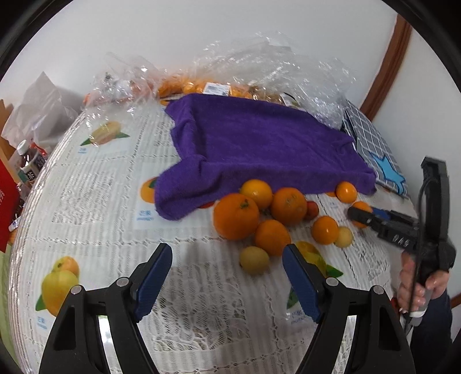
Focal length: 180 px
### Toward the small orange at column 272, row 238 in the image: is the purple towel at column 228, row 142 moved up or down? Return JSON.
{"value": "down"}

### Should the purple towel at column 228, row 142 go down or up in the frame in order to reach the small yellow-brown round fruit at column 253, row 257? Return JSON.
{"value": "down"}

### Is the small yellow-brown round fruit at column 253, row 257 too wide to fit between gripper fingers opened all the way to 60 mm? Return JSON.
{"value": false}

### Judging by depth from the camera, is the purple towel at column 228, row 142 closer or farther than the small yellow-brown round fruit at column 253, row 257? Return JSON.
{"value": "farther"}

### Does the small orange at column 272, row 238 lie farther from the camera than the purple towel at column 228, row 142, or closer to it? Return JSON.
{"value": "closer"}

